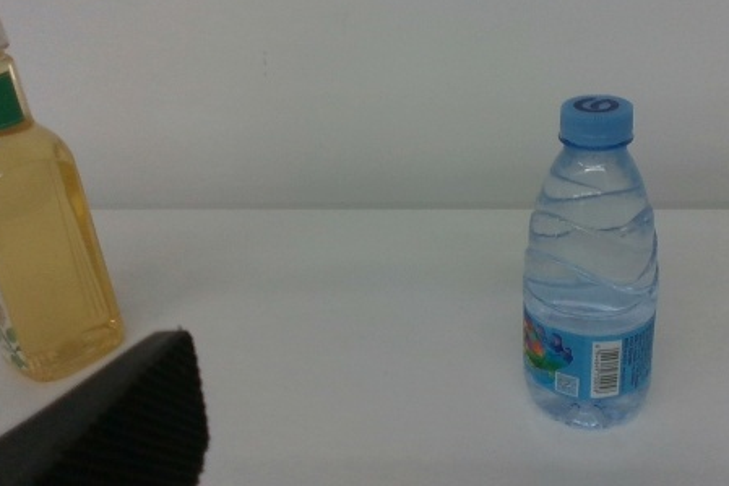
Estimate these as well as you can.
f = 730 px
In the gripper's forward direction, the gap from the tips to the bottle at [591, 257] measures 8 inches.
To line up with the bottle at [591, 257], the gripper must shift right.
